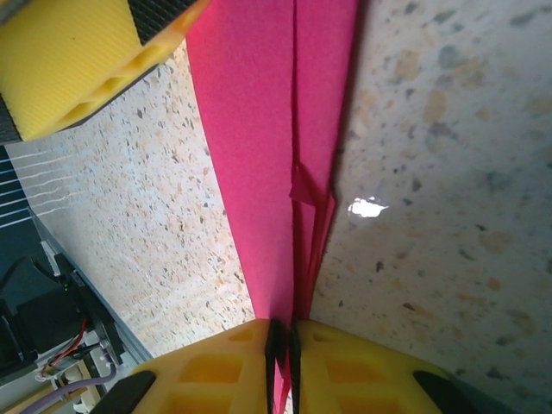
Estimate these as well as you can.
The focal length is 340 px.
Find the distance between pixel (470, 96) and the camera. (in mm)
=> 44 mm
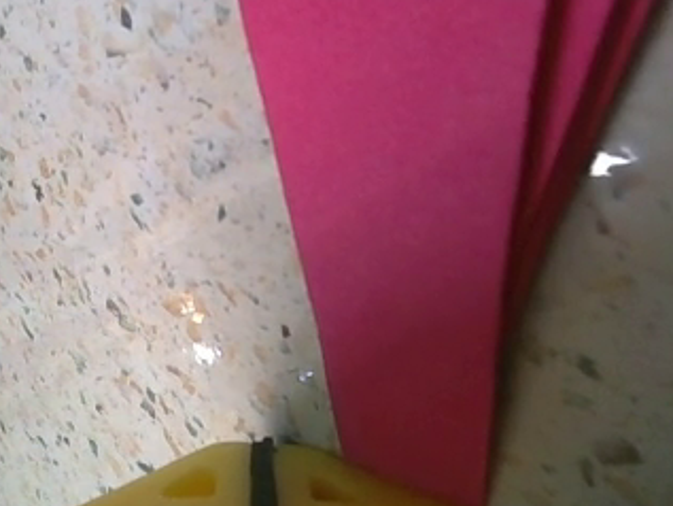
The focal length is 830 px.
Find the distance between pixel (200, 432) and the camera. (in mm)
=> 109 mm
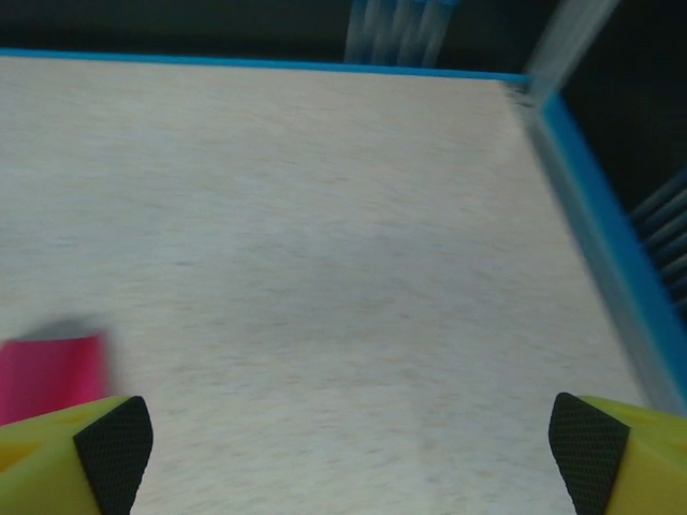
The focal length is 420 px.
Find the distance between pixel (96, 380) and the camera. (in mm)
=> 304 mm
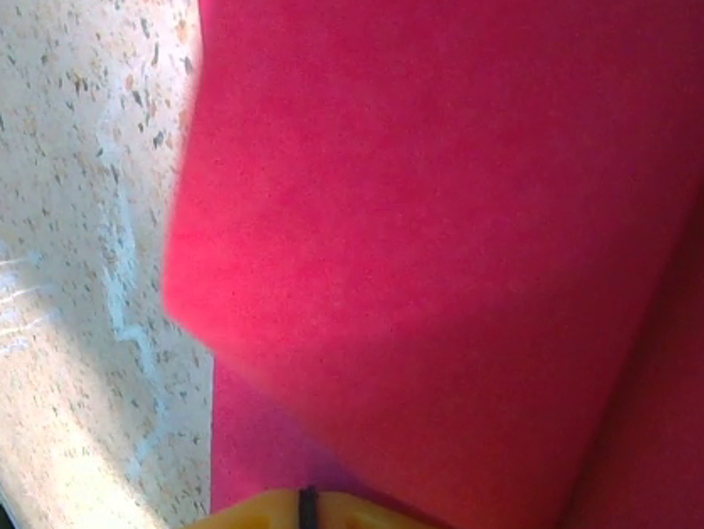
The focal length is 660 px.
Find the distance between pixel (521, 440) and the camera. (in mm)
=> 65 mm
